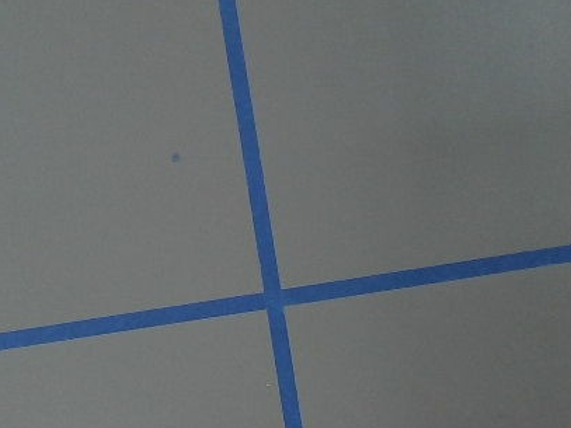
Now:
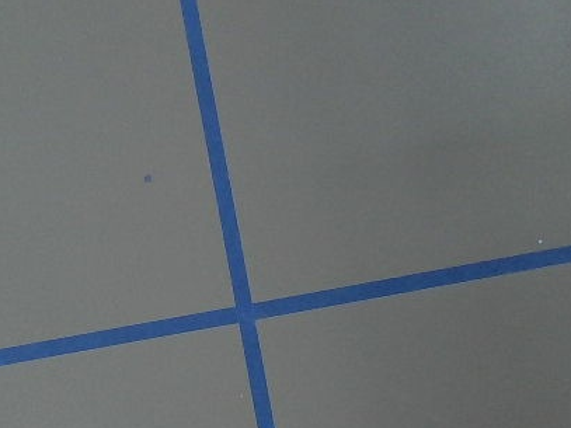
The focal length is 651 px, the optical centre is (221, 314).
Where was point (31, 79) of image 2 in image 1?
[57, 50]
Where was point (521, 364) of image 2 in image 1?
[557, 359]
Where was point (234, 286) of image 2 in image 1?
[263, 272]
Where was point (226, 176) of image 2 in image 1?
[257, 156]
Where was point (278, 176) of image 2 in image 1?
[311, 158]
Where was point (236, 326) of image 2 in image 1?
[264, 312]
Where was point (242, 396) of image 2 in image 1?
[267, 385]
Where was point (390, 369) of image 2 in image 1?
[422, 361]
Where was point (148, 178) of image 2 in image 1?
[176, 157]
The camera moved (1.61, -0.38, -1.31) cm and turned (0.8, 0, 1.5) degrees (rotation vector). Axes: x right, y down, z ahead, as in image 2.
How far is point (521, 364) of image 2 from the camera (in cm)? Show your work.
Match in image 1: (557, 359)
Lens distortion: small
Without the rotation = (557, 359) rotated by (-0.8, 0, -1.5) degrees = (559, 359)
Disparity in x = 559 - 521 = 38 px
Pixels from centre = 559 - 221 = 338 px
Depth = (focal length * move right - pixels from centre * move ahead) / disparity = (651 * 1.61 - 338 * (-1.31)) / 38 = (1048.11 - (-442.78)) / 38 = 1490.89 / 38 = 39.2 cm
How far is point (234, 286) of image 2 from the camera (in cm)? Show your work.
Match in image 1: (263, 272)
Lens distortion: small
Without the rotation = (263, 272) rotated by (-0.8, 0, -1.5) degrees = (262, 280)
Disparity in x = 262 - 234 = 28 px
Pixels from centre = 262 - 221 = 41 px
Depth = (focal length * move right - pixels from centre * move ahead) / disparity = (651 * 1.61 - 41 * (-1.31)) / 28 = (1048.11 - (-53.71)) / 28 = 1101.82 / 28 = 39.4 cm
